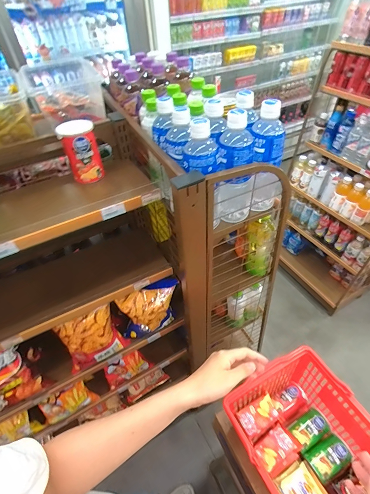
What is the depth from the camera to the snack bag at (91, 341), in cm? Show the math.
Edge pixels: (73, 369), (128, 340)
Physical size across the view ≈ 16.3 cm
Size in pixels = √((128 − 73)² + (369 − 340)²) = 62 px
Focal length ≈ 270 px
Depth = focal length × physical size ÷ size in pixels = 270 × 16.3 ÷ 62 = 71.0 cm
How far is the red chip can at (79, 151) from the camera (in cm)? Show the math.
Edge pixels: (72, 120), (87, 183)
Physical size across the view ≈ 14.8 cm
Size in pixels = √((87 − 72)² + (183 − 120)²) = 65 px
Depth = focal length × physical size ÷ size in pixels = 270 × 14.8 ÷ 65 = 61.5 cm
